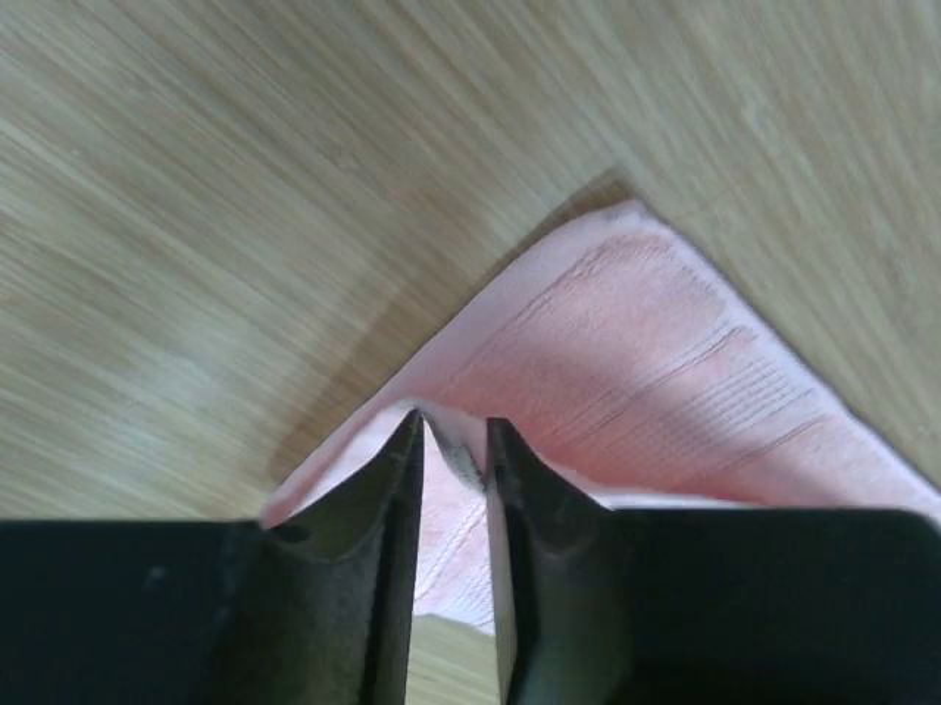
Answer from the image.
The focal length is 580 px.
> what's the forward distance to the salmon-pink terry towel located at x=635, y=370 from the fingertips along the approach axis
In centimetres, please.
4.2
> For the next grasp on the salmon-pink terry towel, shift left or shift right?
right
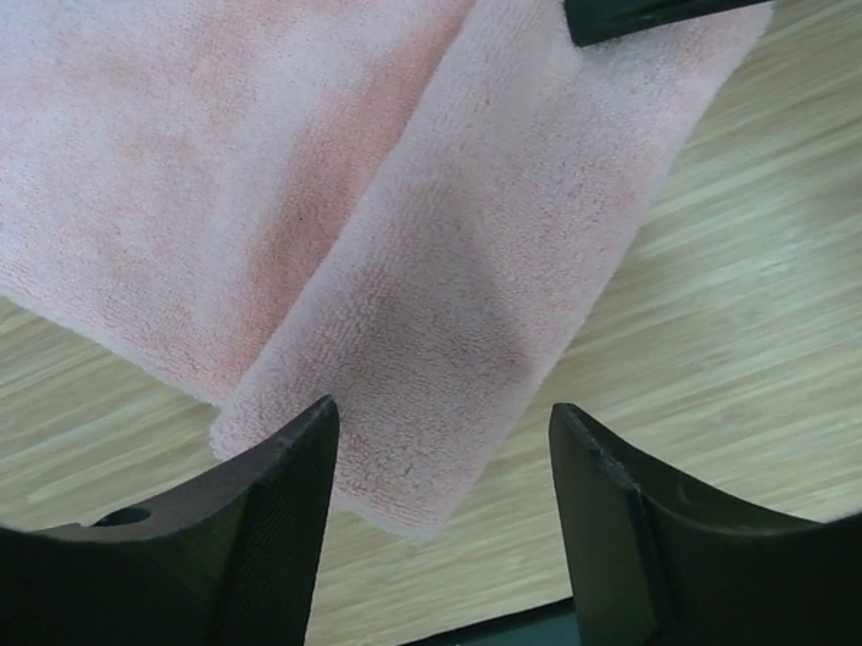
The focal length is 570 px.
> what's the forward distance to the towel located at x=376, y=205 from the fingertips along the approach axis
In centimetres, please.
5.9
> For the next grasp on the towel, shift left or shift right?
left
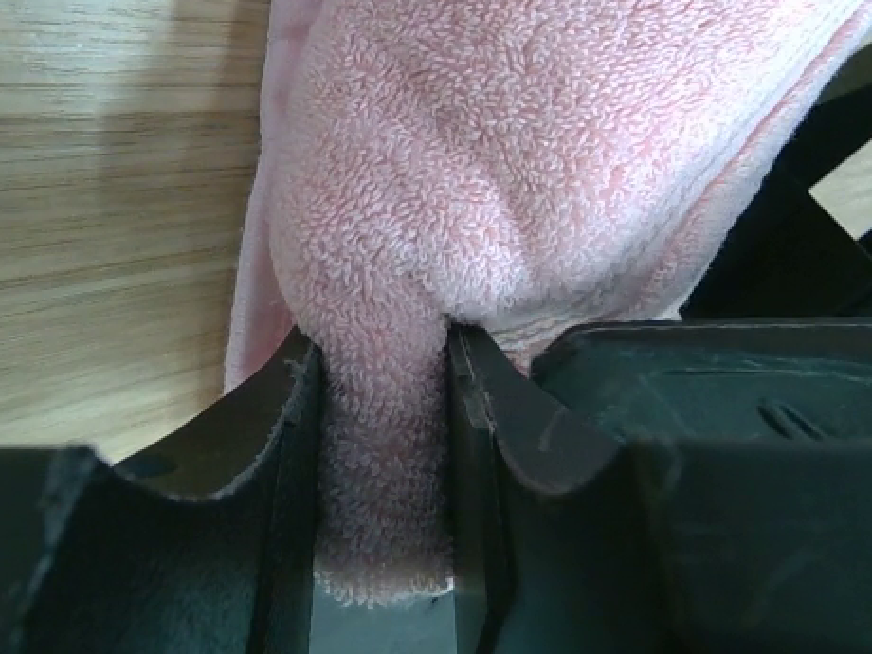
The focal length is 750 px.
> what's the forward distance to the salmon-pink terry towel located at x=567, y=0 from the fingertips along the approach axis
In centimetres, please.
2.6
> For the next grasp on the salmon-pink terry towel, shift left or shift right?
right
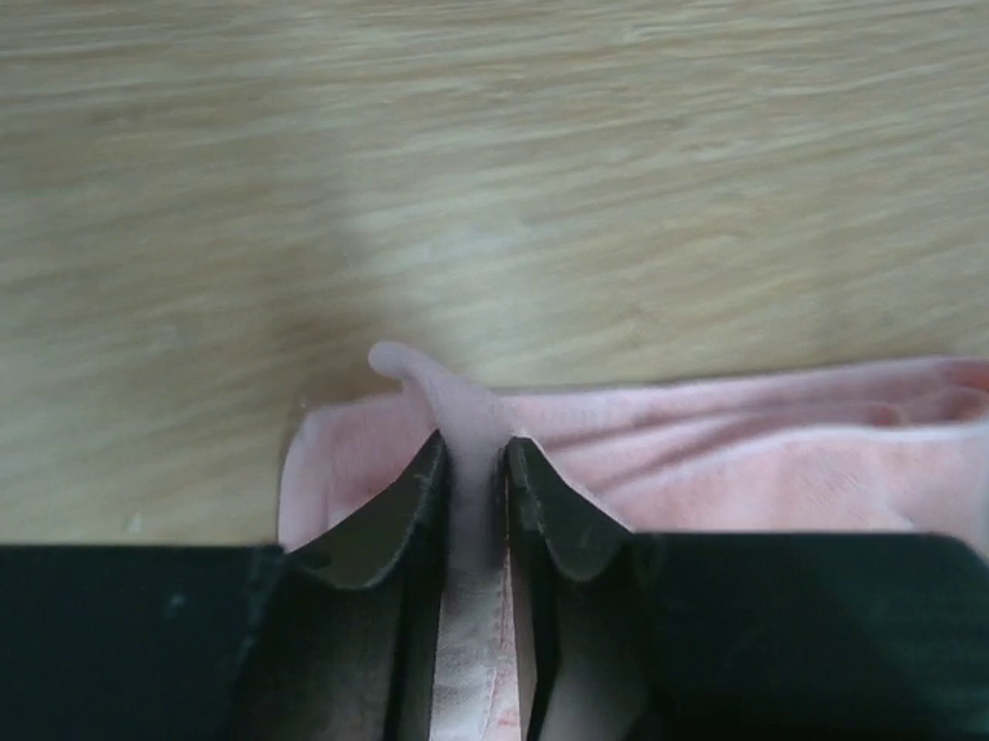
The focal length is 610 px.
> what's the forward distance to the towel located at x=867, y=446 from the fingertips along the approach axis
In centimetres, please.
5.8
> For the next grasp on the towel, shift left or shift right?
right
